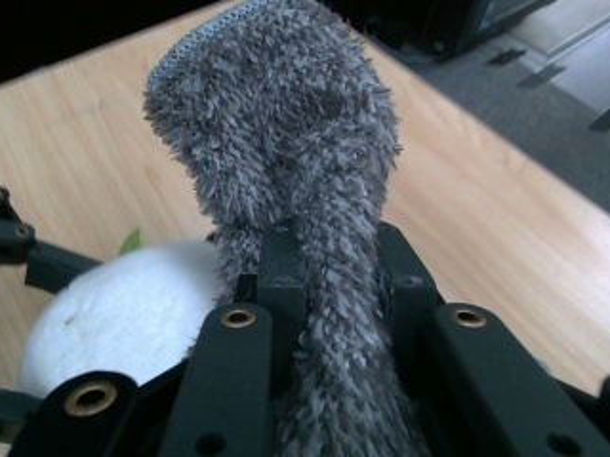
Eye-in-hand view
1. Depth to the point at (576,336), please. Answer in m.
0.257 m
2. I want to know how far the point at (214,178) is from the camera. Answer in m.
0.114 m
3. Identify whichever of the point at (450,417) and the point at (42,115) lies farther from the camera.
the point at (42,115)
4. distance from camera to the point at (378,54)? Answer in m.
0.402 m
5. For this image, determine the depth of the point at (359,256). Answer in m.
0.084 m
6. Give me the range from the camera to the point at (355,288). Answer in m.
0.080 m
